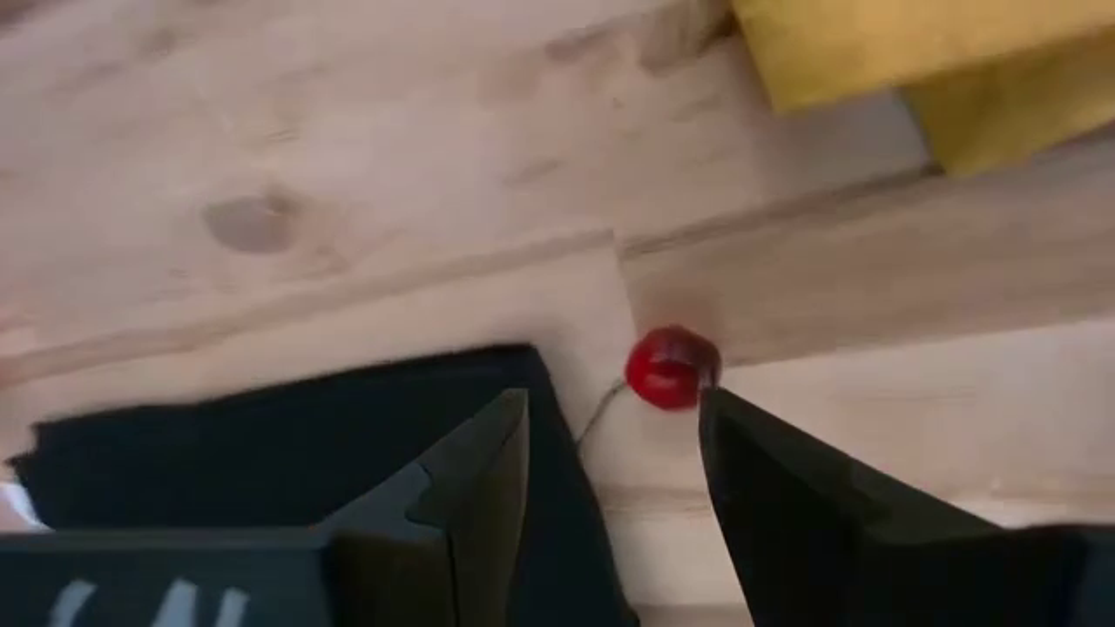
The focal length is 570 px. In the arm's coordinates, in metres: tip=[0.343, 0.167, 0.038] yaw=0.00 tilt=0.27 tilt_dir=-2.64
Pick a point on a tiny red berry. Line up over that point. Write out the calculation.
Tiny red berry: pixel (675, 368)
Spot straight below the gripper: (645, 328)
Gap right in the image ~ 0.008 m
Gap up in the image ~ -0.007 m
Image right, in the arm's axes = (cos(yaw), sin(yaw)) = (cos(0.00), sin(0.00)) = (1.000, 0.000)
Image up, in the arm's axes = (-sin(yaw), cos(yaw)) = (0.000, 1.000)
Move = gap right * image right + gap up * image up = 0.008 * (1.000, 0.000) + (-0.007) * (0.000, 1.000) = (0.008, -0.007) m
New position = tip + move = (0.343, 0.167) + (0.008, -0.007) = (0.351, 0.160) m
Length of the move = sqrt(0.008**2 + (-0.007)**2) = 0.011 m
Lined up to begin with (within 0.02 m)? 0.011 < 0.02, so yes
